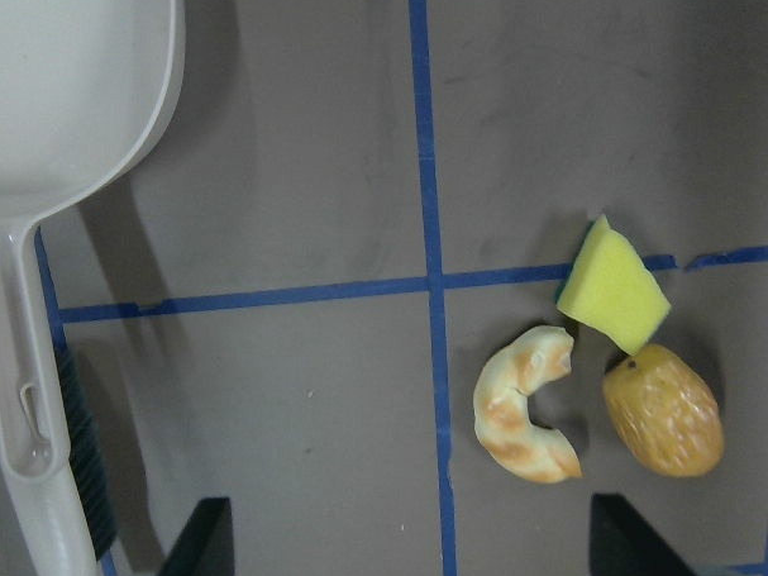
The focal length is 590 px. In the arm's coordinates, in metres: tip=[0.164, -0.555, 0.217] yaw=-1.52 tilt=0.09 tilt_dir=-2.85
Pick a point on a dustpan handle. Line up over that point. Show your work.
Dustpan handle: at (10, 303)
Where the gripper would land: (379, 322)
Gap right in the picture ≈ -0.189 m
Gap up in the picture ≈ 0.033 m
Picture right, in the arm's axes = (cos(yaw), sin(yaw)) = (cos(-1.52), sin(-1.52)) = (0.051, -0.999)
Picture up, in the arm's axes = (-sin(yaw), cos(yaw)) = (0.999, 0.051)
Move = gap right × picture right + gap up × picture up = -0.189 × (0.051, -0.999) + 0.033 × (0.999, 0.051) = (0.023, 0.190) m
New position = tip + move = (0.164, -0.555) + (0.023, 0.190) = (0.187, -0.365) m
Length of the move = √(0.023² + 0.190²) = 0.191 m
Lined up already (within 0.02 m)? 0.191 ≥ 0.02, so no
